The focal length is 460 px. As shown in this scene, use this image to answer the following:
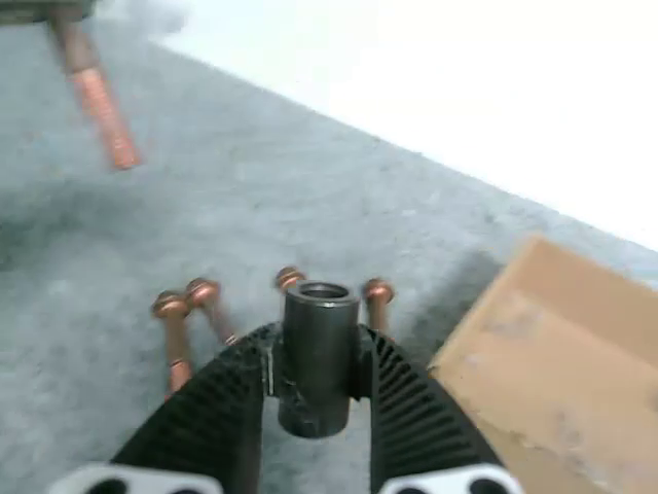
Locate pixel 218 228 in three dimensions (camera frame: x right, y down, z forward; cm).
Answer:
(-9.0, -1.3, 33.9)

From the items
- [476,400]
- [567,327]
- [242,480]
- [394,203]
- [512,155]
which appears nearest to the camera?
[242,480]

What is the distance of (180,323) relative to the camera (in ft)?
0.823

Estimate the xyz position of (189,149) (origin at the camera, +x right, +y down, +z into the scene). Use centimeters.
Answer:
(-14.1, -9.0, 43.0)

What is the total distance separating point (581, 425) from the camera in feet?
0.841

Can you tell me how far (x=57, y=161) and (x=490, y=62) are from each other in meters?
0.391

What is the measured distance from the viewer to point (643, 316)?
0.988 ft

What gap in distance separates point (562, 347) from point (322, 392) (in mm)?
243

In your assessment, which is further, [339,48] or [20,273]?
[339,48]

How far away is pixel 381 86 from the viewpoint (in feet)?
1.684

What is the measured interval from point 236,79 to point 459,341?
496 millimetres

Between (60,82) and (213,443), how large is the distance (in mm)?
532

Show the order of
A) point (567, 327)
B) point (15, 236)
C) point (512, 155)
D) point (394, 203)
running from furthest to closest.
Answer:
point (512, 155) → point (394, 203) → point (567, 327) → point (15, 236)

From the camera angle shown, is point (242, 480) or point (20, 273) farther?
point (20, 273)

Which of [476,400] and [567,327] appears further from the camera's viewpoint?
[567,327]

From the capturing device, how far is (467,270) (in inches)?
14.15

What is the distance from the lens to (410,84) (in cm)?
49.6

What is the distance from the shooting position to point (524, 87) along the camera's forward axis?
0.441 meters

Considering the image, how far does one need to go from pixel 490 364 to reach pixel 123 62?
1.785 ft

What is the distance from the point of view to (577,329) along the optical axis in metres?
0.323

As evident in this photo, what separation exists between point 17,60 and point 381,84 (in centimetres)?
40.5

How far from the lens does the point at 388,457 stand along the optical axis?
0.082 m

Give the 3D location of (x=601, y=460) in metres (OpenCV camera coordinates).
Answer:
(0.135, 0.110, 0.241)
